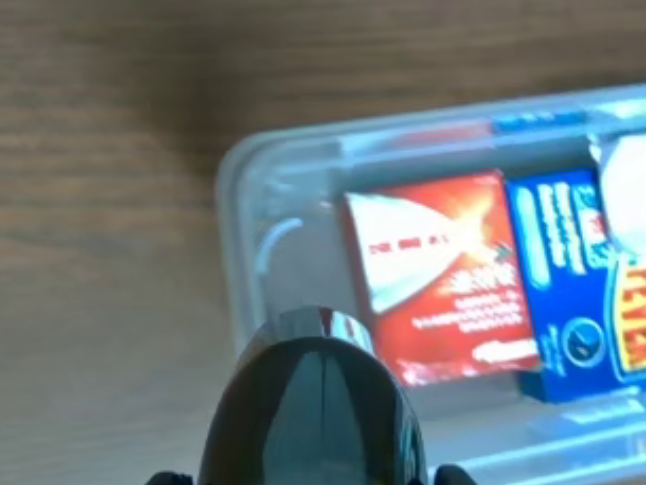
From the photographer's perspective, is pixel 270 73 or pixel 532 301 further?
pixel 270 73

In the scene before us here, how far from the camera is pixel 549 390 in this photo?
305 mm

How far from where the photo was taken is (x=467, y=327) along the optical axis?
11.42 inches

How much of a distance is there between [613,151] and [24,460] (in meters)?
0.29

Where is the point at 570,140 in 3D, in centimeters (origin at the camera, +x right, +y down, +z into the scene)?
(10.8, -4.4, 30.6)

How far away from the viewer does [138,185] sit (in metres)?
0.31

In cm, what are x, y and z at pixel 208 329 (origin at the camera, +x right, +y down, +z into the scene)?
(-5.2, 4.0, 31.1)

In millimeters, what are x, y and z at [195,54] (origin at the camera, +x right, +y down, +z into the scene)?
(-61, -89, 327)

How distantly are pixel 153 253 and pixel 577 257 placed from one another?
191 millimetres

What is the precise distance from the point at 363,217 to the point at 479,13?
0.453 feet

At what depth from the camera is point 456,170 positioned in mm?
315

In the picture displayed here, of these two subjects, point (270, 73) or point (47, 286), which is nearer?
point (47, 286)

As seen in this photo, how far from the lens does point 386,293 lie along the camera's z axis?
0.28m

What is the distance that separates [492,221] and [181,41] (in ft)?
0.55

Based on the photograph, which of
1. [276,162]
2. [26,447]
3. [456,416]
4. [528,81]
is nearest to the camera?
[276,162]

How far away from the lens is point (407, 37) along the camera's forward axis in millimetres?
348

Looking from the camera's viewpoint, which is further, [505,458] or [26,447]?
[505,458]

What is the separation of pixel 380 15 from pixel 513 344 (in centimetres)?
17.2

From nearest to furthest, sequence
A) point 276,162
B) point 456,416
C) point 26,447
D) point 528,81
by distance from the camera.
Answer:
1. point 276,162
2. point 26,447
3. point 456,416
4. point 528,81

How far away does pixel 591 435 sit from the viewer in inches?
13.12

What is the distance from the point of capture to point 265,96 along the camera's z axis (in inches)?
13.00

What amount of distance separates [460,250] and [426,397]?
76 mm

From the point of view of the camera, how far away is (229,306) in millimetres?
313
